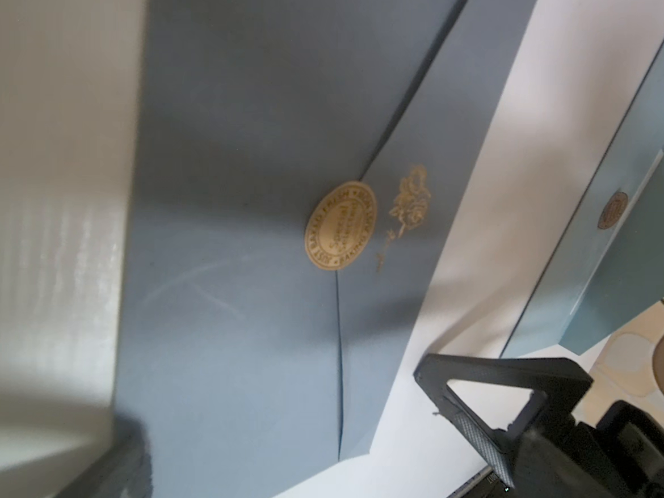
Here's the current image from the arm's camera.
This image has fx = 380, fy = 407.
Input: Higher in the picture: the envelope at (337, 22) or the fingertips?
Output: In the picture, the envelope at (337, 22) appears higher than the fingertips.
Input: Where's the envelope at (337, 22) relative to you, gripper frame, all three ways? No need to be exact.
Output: To get to the envelope at (337, 22): 0in to the right, 4in up and 1in forward.
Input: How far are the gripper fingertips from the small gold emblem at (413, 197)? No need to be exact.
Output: 3in from the fingertips.
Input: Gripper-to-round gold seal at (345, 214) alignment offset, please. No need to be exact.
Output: Correction is 0in to the right and 2in up.
